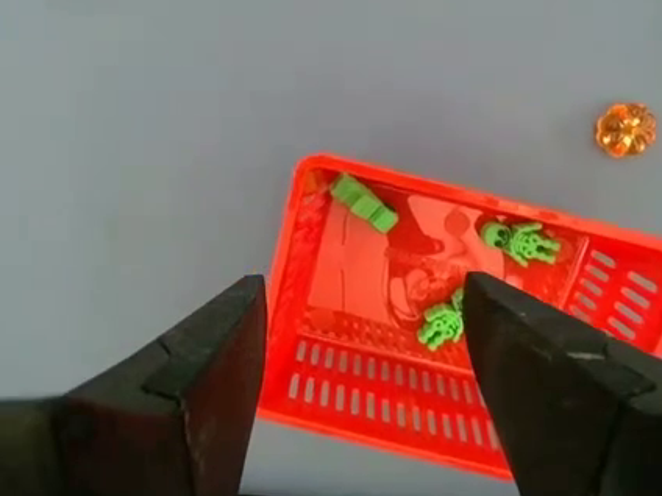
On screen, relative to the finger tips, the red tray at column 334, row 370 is lower.
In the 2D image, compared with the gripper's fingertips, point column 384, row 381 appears lower.
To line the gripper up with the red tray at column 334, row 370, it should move 0.2 centimetres left and 9.4 centimetres down.
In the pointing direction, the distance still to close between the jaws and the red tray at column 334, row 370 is 10.2 centimetres.
